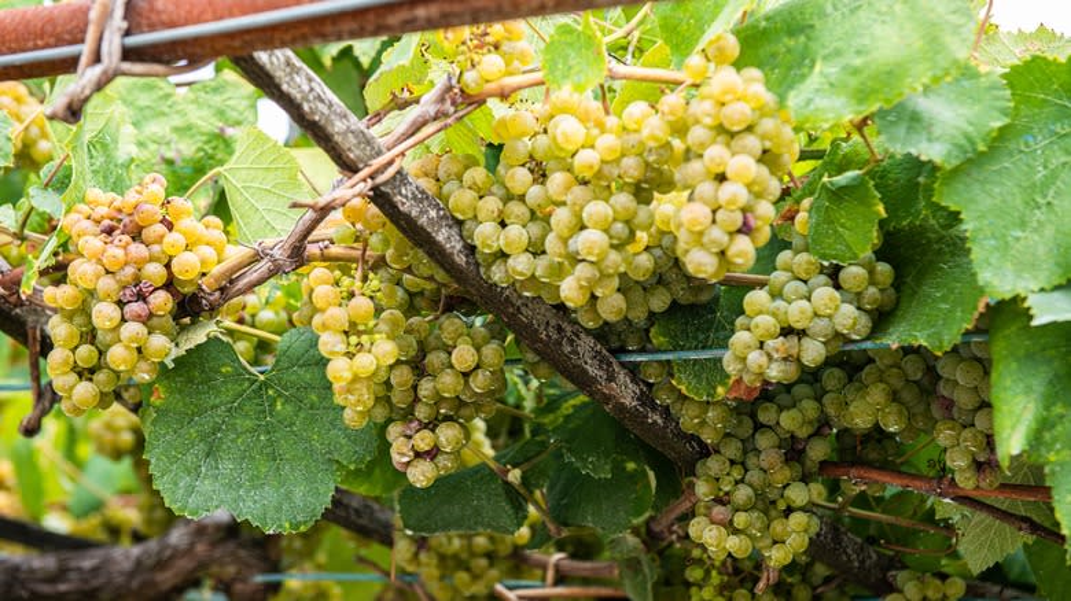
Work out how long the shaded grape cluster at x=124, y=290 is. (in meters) 0.125
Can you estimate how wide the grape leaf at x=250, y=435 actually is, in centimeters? 12.4
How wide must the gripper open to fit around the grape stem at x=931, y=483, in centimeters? 0.8
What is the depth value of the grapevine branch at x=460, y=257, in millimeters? 820
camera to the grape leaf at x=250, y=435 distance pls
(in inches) 36.8
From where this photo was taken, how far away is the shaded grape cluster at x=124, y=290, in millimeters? 869
